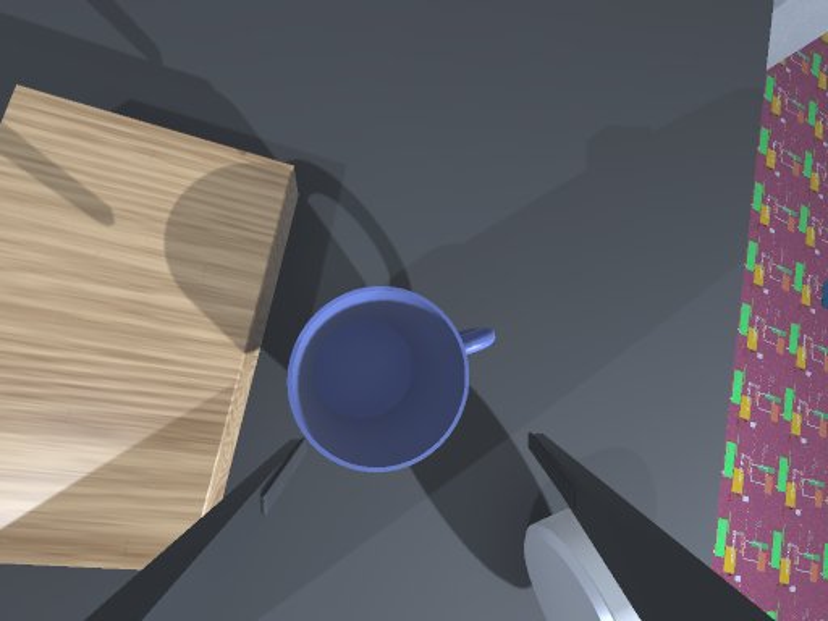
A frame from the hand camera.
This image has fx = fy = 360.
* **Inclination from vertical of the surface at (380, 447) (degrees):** 3 degrees
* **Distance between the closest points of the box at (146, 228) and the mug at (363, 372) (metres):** 0.026 m
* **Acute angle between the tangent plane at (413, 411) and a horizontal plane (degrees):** 83 degrees
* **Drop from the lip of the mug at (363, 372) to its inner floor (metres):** 0.075 m
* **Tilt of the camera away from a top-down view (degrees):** 16 degrees
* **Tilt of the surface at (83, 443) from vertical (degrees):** 90 degrees
